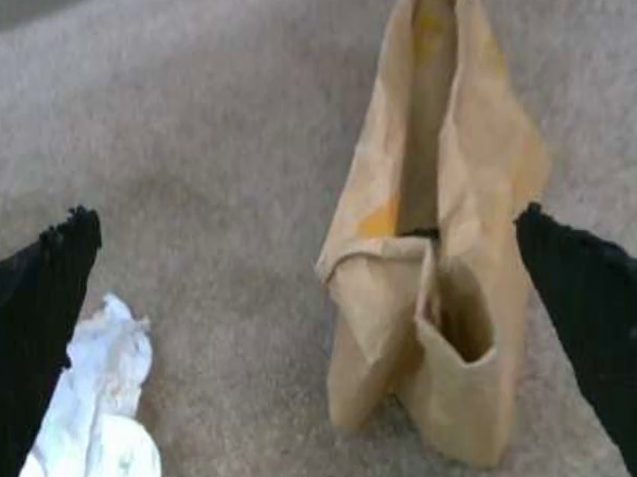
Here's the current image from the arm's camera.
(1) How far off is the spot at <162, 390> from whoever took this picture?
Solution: 23.2 cm
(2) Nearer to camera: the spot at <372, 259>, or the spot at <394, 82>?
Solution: The spot at <372, 259>
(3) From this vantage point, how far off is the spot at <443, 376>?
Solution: 17.4 cm
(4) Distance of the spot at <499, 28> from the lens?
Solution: 30.8 cm
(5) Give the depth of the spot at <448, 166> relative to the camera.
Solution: 20.0 cm
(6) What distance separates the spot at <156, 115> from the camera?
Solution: 31.9 cm
